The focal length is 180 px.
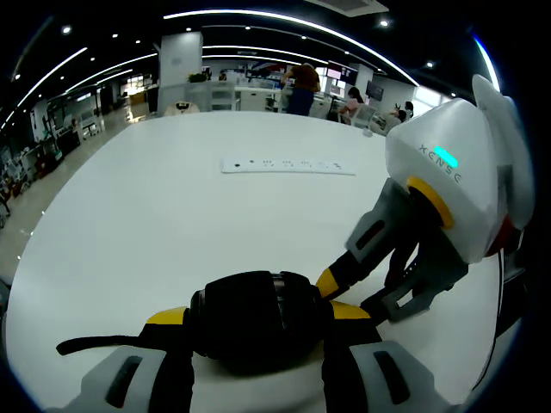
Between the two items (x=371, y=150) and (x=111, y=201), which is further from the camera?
(x=371, y=150)

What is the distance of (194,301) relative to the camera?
8.9cm

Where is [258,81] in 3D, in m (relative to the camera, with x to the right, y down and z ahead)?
(-0.138, -3.826, 4.075)

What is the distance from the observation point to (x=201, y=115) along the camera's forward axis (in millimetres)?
658

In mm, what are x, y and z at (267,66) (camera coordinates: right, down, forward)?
(123, -5040, 4546)

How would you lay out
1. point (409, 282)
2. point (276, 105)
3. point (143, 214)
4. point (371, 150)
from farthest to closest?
point (276, 105), point (371, 150), point (143, 214), point (409, 282)

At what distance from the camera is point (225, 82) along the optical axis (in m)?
2.035

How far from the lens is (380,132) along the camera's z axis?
255.5cm

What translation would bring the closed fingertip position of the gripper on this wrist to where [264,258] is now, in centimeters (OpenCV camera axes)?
(-0.2, -1.5, 7.9)

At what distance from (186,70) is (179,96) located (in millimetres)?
4109

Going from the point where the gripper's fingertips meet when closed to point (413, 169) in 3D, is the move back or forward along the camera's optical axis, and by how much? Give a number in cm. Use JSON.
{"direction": "back", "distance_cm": 6.0}

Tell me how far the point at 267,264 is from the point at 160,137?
0.501 metres

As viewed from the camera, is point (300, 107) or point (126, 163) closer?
point (126, 163)

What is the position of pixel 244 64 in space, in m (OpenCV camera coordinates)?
(-0.645, -5.080, 4.422)

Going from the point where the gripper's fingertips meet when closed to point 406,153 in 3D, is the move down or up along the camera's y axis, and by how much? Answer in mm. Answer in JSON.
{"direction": "up", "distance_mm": 85}

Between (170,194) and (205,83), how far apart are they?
1.329 meters

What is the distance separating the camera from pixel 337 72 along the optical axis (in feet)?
7.637

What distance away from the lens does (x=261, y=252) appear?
0.655 ft

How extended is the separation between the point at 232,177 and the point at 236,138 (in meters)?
0.208

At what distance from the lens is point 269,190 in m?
0.287

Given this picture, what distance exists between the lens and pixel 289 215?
24.9 centimetres

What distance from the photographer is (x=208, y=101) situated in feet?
3.799

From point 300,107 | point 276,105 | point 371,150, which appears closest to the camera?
point 371,150

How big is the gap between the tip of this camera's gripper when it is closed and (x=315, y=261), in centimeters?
9.8

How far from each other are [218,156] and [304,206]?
0.706 ft

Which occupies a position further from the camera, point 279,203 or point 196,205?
point 279,203

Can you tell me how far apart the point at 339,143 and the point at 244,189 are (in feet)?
1.466
